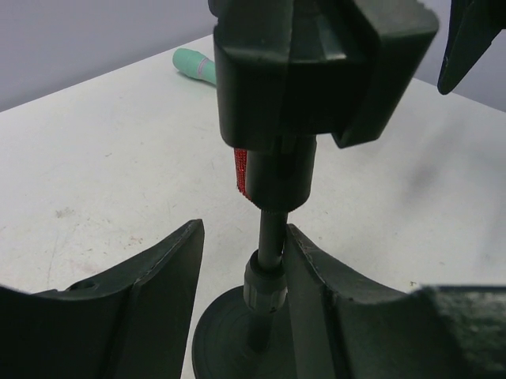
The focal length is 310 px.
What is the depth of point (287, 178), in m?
0.098
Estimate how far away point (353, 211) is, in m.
0.372
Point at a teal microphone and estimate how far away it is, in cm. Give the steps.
Position in the image: (190, 62)
Endpoints: (191, 77), (199, 52)
Apparent size = √((199 − 191)² + (77 − 52)²) = 26 px
Physical size ≈ 4.6 cm
Depth = focal length × physical size ÷ apparent size = 310 × 4.6 ÷ 26 = 54.8 cm
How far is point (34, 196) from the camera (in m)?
0.370
